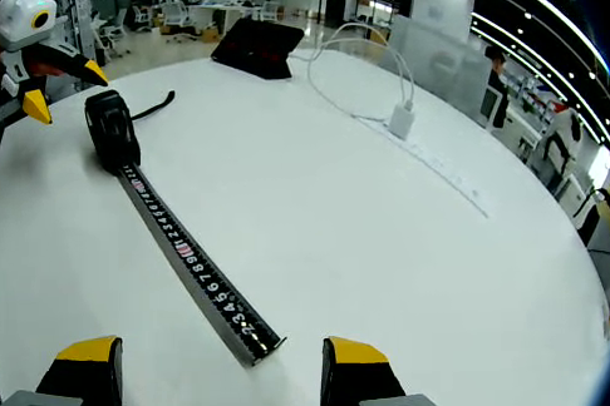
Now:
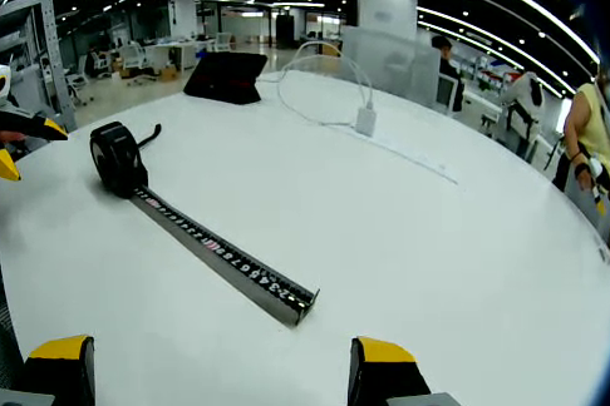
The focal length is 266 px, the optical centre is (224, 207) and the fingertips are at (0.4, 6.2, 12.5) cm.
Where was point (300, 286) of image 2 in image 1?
[267, 325]
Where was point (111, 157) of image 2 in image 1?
[100, 129]
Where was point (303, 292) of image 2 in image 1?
[269, 333]
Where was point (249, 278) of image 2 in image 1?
[212, 302]
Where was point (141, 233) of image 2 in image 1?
[120, 219]
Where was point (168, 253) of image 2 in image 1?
[142, 249]
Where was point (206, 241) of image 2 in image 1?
[180, 243]
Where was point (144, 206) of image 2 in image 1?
[129, 187]
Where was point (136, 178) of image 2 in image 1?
[128, 153]
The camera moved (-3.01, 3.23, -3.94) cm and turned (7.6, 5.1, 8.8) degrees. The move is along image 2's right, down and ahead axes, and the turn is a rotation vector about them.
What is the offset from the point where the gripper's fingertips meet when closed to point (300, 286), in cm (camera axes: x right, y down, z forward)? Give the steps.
In image 1: (267, 325)
Lens distortion: small
Corrected for the turn = (267, 325) rotated by (-7.6, -5.1, -8.8) degrees = (266, 361)
Parallax in y = 361 - 286 = 75 px
Pixels from centre = 361 - 207 = 154 px
Depth = (focal length · move down - pixels from centre · move ahead) / parallax = (266 · 3.23 - 154 · (-3.94)) / 75 = (859.18 - (-606.76)) / 75 = 1465.94 / 75 = 19.5 cm
Right of the camera ≈ 5.9 cm
Down from the camera ≈ 6.2 cm
Offset = (right, down, depth) - fingertips = (5.9, 6.2, 19.5) - (0.4, 6.2, 12.5) = (5.5, 0.0, 7.0) cm
Between the fingers? no
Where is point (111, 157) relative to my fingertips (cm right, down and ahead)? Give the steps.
In image 1: (100, 129)
Lens distortion: too large to triangulate
Depth ≈ 29.4 cm
Right of the camera ≈ -13.6 cm
Down from the camera ≈ -6.0 cm
Offset = (right, down, depth) - fingertips = (-13.6, -6.0, 29.4) - (0.4, 6.2, 12.5) = (-14.0, -12.2, 16.9) cm
Between the fingers? no
